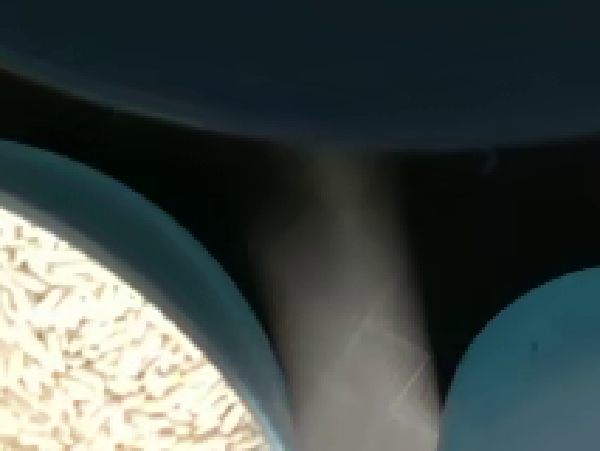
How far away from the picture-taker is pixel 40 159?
0.136 metres

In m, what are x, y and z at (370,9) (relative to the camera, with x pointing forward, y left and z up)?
(0.110, -0.009, 0.026)

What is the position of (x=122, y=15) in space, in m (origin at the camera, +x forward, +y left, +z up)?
(0.102, 0.019, 0.023)

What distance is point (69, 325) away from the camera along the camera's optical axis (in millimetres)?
145

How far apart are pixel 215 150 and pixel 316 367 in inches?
1.59

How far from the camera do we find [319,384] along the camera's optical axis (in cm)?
15.6

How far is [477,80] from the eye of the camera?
0.095 m

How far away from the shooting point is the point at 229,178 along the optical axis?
0.146 metres

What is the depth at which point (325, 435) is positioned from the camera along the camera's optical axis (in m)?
0.160

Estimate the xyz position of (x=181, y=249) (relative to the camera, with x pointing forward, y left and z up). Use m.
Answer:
(0.136, 0.017, -0.004)

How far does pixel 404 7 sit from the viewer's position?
10.9 centimetres

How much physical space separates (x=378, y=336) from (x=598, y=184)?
44 mm

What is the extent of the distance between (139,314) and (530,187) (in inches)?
2.52

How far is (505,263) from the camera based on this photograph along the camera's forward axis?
146 mm

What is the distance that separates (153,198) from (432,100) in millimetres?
67

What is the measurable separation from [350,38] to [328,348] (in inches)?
2.55

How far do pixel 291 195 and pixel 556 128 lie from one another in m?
0.065

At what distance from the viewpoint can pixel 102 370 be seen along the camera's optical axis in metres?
0.146
